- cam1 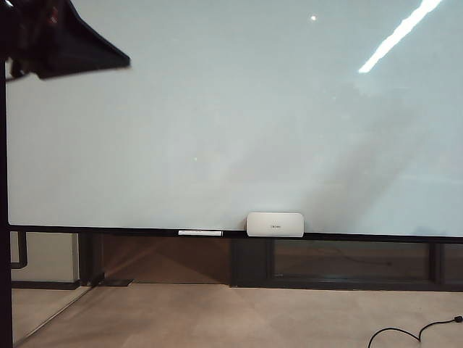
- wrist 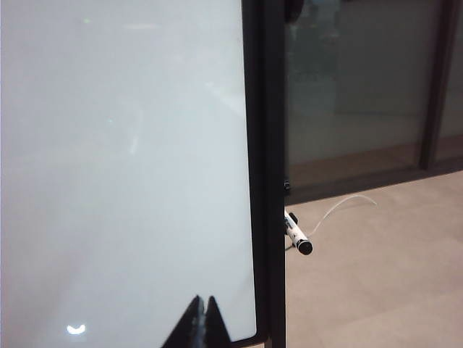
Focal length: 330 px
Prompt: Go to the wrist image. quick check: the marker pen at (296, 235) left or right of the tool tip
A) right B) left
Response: A

